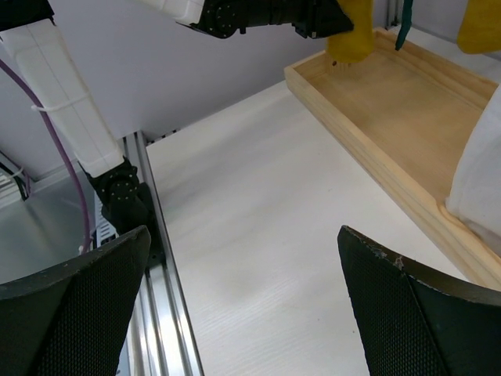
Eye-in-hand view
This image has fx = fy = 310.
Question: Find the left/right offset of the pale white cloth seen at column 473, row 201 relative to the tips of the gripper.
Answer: I'd say 22.5cm right.

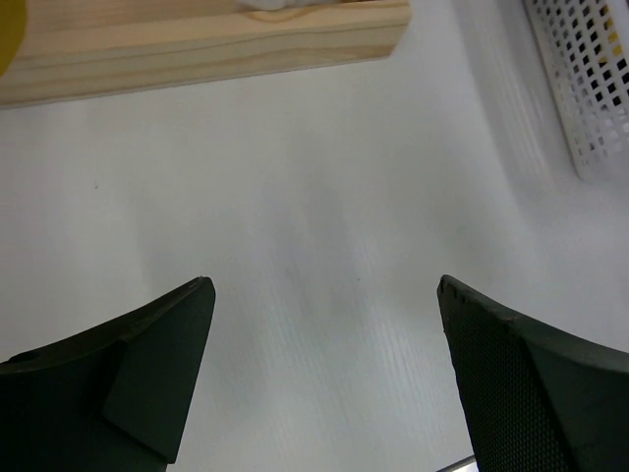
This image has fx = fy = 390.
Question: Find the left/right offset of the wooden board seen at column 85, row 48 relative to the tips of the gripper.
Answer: I'd say 14.8cm left.

